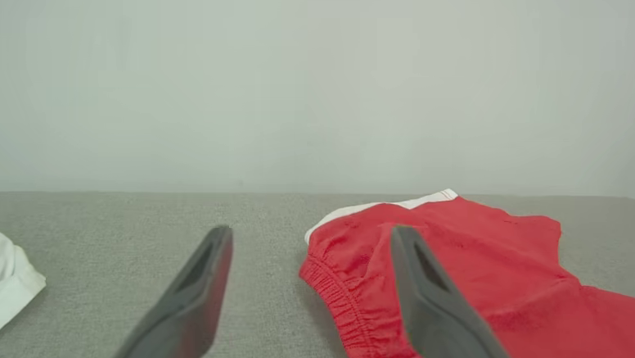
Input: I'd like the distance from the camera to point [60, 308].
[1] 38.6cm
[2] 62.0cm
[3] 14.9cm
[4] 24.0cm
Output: 4
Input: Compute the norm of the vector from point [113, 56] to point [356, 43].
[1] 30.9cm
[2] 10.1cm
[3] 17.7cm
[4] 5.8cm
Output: 1
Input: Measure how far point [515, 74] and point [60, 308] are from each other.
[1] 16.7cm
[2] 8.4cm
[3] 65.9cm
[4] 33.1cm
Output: 3
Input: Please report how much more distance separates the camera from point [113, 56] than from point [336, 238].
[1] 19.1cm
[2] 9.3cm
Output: 1
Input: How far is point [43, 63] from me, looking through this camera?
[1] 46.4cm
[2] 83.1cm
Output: 1
